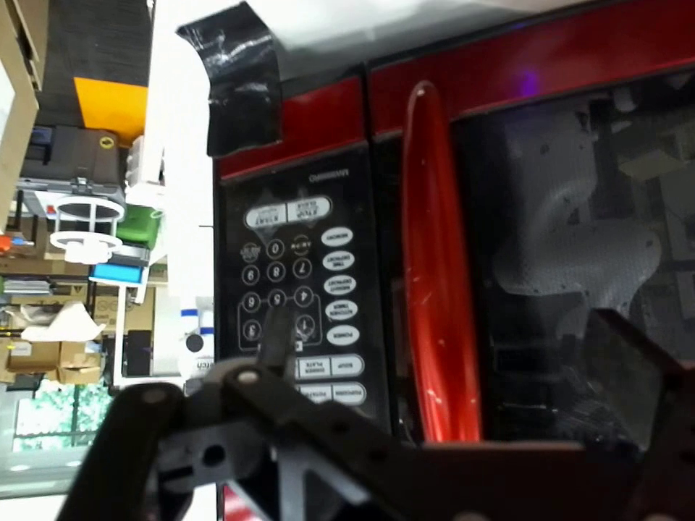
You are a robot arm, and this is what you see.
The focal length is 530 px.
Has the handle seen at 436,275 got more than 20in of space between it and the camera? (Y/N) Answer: N
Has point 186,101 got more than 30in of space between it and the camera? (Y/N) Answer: N
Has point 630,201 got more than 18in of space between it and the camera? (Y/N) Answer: N
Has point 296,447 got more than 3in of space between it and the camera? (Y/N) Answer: Y
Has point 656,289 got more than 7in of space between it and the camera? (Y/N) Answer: Y
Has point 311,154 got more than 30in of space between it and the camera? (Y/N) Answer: N
